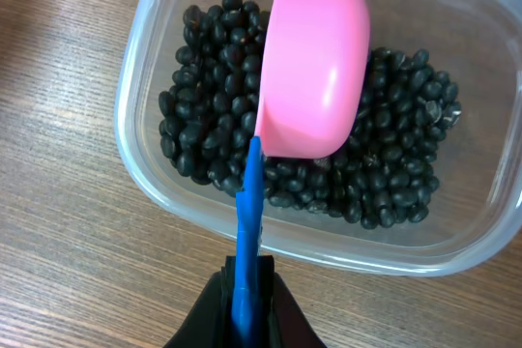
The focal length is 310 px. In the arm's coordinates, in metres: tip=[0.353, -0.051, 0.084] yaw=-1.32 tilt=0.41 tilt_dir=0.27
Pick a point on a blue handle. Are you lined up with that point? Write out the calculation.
Blue handle: at (249, 317)
Spot straight below the gripper: (247, 288)
Offset right in the image ≈ 0.001 m
Offset up in the image ≈ 0.003 m
Image right, in the arm's axes = (cos(yaw), sin(yaw)) = (cos(-1.32), sin(-1.32)) = (0.248, -0.969)
Image up, in the arm's axes = (-sin(yaw), cos(yaw)) = (0.969, 0.248)
Move = offset right × image right + offset up × image up = 0.001 × (0.248, -0.969) + 0.003 × (0.969, 0.248) = (0.003, 0.000) m
New position = tip + move = (0.353, -0.051) + (0.003, 0.000) = (0.356, -0.051) m
Length of the move = √(0.003² + 0.000²) = 0.003 m
Lined up (within 0.02 m)? 0.003 < 0.02, so yes
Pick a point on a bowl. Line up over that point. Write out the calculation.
Bowl: at (490, 42)
Spot straight below the gripper: (247, 288)
Offset right in the image ≈ 0.143 m
Offset up in the image ≈ 0.113 m
Image right, in the arm's axes = (cos(yaw), sin(yaw)) = (cos(-1.32), sin(-1.32)) = (0.248, -0.969)
Image up, in the arm's axes = (-sin(yaw), cos(yaw)) = (0.969, 0.248)
Move = offset right × image right + offset up × image up = 0.143 × (0.248, -0.969) + 0.113 × (0.969, 0.248) = (0.145, -0.111) m
New position = tip + move = (0.353, -0.051) + (0.145, -0.111) = (0.498, -0.162) m
Length of the move = √(0.145² + (-0.111)²) = 0.183 m
Lined up before moving (within 0.02 m)? 0.183 ≥ 0.02, so no
